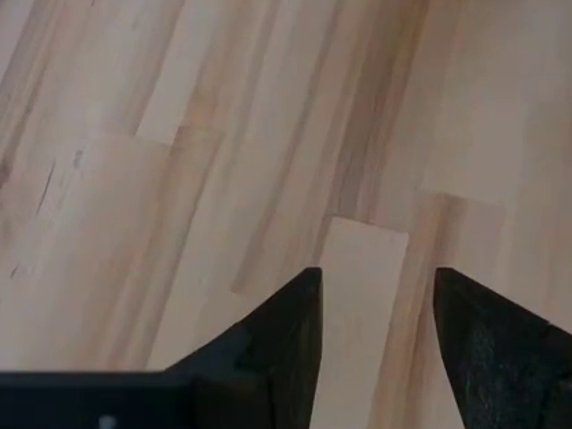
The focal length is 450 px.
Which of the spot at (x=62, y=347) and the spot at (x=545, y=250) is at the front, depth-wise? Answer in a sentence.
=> Of the spot at (x=62, y=347) and the spot at (x=545, y=250), nearest the camera position is the spot at (x=545, y=250).
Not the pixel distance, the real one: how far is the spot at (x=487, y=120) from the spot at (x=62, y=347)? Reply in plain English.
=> Straight-line distance, the spot at (x=487, y=120) to the spot at (x=62, y=347): 25.5 cm.
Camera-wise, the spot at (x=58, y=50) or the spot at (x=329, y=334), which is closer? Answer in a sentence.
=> Looking at the spot at (x=58, y=50) and the spot at (x=329, y=334), what sits nearer the lens is the spot at (x=329, y=334).
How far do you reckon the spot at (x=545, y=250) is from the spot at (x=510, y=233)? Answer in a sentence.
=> The segment joining the spot at (x=545, y=250) and the spot at (x=510, y=233) has a length of 1.9 cm.
